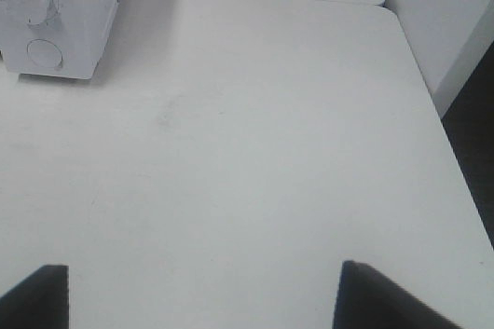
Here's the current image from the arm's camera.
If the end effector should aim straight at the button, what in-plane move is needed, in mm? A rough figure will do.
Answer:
156 mm left / 16 mm up.
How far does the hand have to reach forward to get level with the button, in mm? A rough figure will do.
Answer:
Approx. 405 mm.
